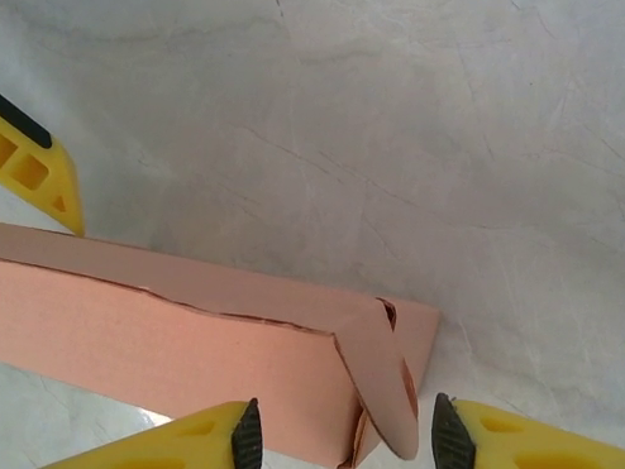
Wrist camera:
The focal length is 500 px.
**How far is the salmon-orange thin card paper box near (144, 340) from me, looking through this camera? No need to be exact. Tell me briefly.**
It's about 13 cm away.

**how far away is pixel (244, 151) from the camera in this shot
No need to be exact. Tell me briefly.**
Maybe 26 cm.

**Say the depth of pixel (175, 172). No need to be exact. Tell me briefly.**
27 cm or so.

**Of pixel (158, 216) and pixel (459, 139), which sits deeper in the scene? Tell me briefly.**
pixel (158, 216)

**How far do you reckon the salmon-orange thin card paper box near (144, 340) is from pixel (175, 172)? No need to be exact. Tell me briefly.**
The distance is about 16 cm.

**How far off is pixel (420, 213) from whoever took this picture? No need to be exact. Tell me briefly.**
Looks like 22 cm.

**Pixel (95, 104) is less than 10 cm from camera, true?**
No

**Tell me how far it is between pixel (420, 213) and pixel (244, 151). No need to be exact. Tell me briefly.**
Straight line: 10 cm.

